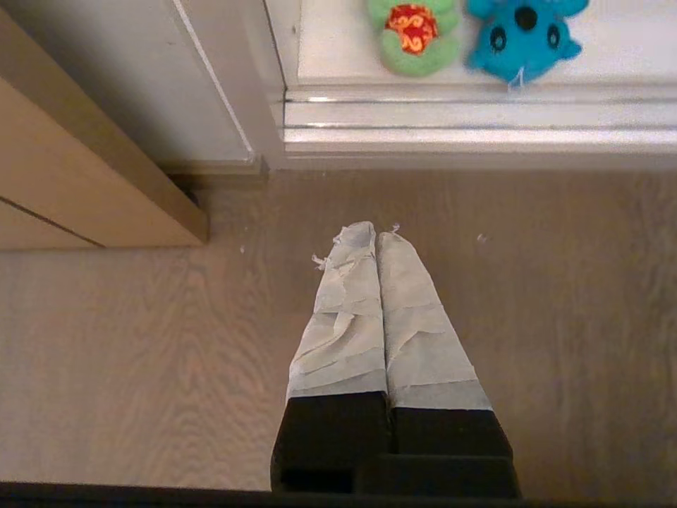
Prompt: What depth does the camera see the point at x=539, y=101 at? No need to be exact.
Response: The point at x=539, y=101 sits about 0.67 metres away.

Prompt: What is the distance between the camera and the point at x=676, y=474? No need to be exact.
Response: It's roughly 0.61 metres from the lens.

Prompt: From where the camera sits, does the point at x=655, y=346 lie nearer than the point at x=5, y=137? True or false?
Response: false

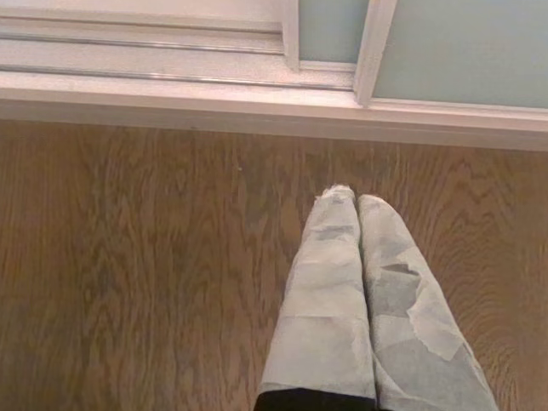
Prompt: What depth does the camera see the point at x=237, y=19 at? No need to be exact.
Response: The point at x=237, y=19 sits about 0.68 metres away.

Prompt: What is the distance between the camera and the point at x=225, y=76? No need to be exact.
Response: It's roughly 0.68 metres from the lens.

